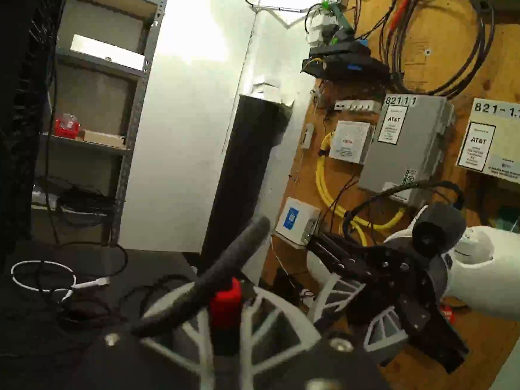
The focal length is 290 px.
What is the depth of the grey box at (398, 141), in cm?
97.9
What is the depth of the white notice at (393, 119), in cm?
101.9
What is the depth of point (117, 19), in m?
1.43
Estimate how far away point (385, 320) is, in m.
0.18
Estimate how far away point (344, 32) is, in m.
1.26
